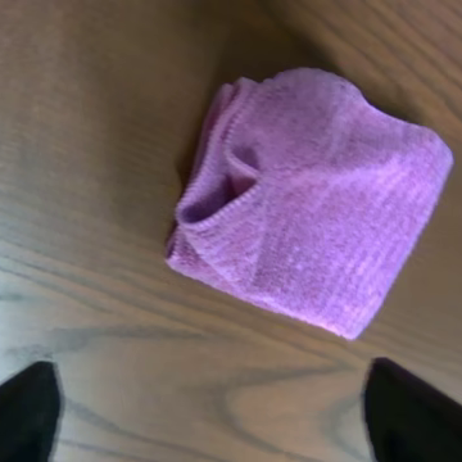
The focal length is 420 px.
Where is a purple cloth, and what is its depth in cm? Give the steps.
Pixel: (311, 196)
Opposite edges: (257, 305), (353, 86)
Size in the image = sqrt((353 - 257)**2 + (305 - 86)**2) = 239 px
True size ~ 12.6 cm
Distance = focal length * true size / size in the image = 420 * 12.6 / 239 = 22.1 cm
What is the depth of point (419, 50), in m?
0.276
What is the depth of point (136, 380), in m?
0.247
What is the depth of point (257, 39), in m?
0.239
